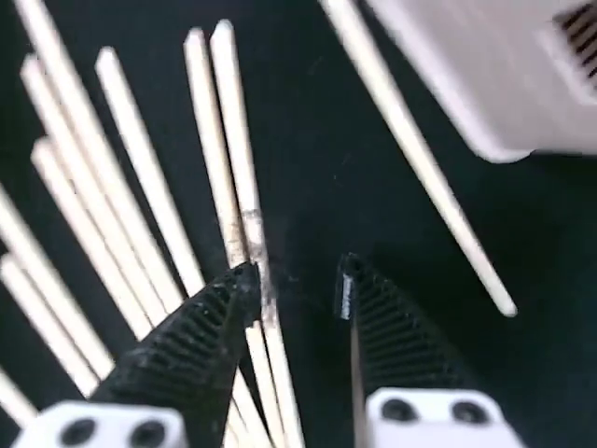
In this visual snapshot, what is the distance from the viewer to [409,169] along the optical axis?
15.0cm

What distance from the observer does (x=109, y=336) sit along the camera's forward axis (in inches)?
5.89

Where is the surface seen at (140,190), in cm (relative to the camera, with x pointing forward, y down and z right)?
(14.2, -0.9, -5.1)

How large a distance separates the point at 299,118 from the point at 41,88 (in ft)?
0.269

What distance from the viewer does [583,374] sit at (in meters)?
0.173

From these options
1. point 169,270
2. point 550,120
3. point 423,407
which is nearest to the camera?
point 423,407

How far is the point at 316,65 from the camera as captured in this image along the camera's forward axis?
5.53 inches

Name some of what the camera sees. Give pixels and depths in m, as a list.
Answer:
- loose chopsticks [155, 187]: 0.142 m
- basket [486, 75]: 0.129 m
- lone chopstick [420, 169]: 0.150 m
- counter [318, 169]: 0.147 m

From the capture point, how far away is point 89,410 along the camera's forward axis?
7.5cm

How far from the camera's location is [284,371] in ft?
0.523

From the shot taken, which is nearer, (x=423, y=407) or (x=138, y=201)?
(x=423, y=407)

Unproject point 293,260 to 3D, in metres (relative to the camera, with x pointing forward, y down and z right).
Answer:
(0.152, 0.016, 0.000)

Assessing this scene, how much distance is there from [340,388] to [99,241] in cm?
10.3

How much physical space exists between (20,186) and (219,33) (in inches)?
3.20

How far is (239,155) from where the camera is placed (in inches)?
5.64

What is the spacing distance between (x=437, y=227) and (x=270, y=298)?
66 mm

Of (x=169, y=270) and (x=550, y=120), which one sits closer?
(x=550, y=120)

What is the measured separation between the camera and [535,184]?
0.156 metres
